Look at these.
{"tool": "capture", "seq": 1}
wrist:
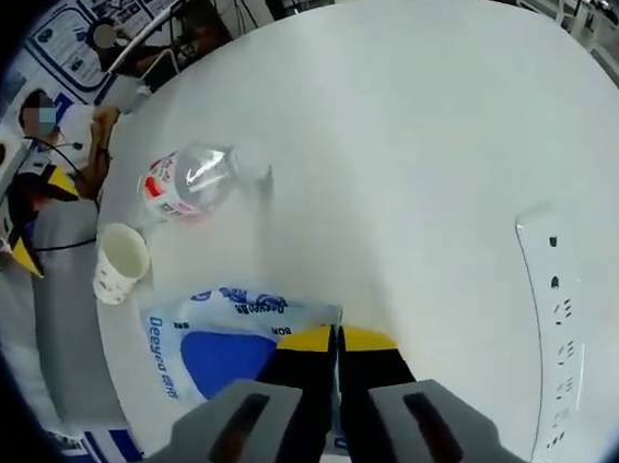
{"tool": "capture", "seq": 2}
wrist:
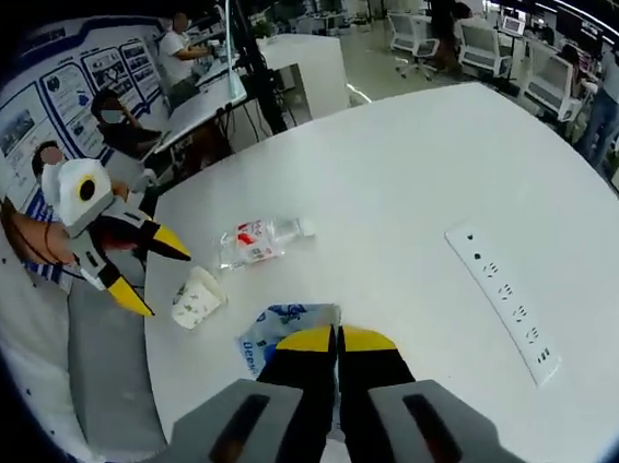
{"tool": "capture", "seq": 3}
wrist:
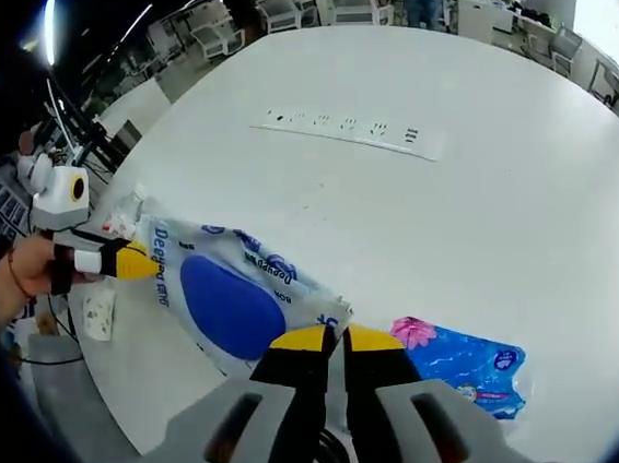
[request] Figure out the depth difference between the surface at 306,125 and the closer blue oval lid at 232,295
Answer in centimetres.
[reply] Approximately 15 cm
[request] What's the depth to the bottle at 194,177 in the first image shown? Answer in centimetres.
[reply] Approximately 16 cm
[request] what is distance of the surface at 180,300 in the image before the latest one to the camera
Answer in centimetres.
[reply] Approximately 29 cm
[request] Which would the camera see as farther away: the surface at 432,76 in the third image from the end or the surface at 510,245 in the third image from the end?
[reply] The surface at 432,76 in the third image from the end
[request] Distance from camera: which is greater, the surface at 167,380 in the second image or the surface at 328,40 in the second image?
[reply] The surface at 328,40 in the second image
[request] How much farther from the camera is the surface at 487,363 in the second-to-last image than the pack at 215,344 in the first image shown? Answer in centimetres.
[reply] 4 cm
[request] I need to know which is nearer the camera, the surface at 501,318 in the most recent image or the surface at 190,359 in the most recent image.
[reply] The surface at 501,318 in the most recent image
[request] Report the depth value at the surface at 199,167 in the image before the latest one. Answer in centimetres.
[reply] Approximately 166 cm
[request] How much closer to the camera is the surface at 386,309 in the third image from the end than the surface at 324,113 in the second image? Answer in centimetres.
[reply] 182 cm
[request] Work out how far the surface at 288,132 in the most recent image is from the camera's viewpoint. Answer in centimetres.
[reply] Approximately 31 cm
